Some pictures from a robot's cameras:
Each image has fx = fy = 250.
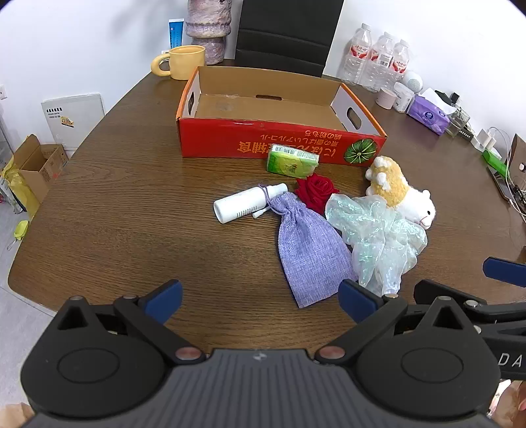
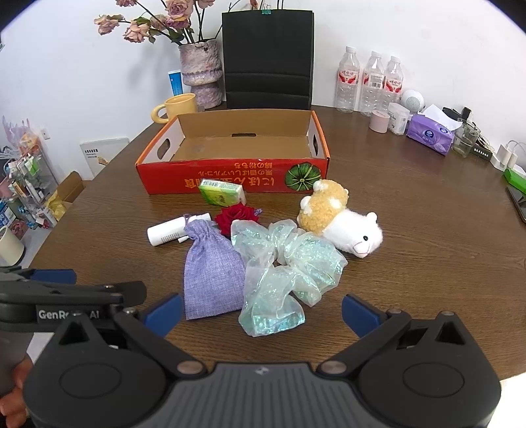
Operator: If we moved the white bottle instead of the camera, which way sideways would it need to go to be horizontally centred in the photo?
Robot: left
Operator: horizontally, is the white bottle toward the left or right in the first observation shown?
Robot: right
